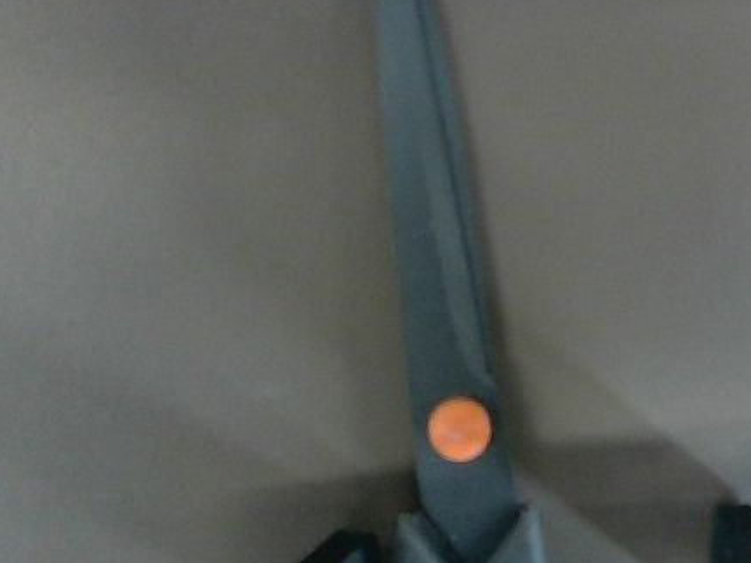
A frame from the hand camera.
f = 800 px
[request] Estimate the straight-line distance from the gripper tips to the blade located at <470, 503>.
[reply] 3.3 cm, roughly.
